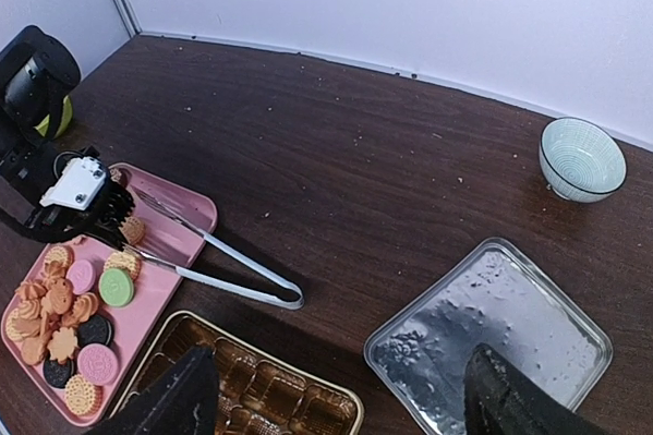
Gripper yanks the tan cookie at 82,396 sideways, camera view: which way does it go, left or right?
A) right B) left
A) right

Swinging the camera right or left: which one points it more at the black cookie at 96,330?
A) left B) right
A) left

To centre the black cookie at 96,330, which direction would be counterproductive to pan, right or left?
A) left B) right
B) right

With respect to the tan cookie at 82,396, does a rightward slide of the gripper in the camera image move it toward it or away from it?
A) away from it B) toward it
A) away from it

Measuring in pixels up from the bottom edge of the photo, is the tan cookie at 82,396 at a lesser height than the black cookie at 96,330?
A) yes B) no
A) yes

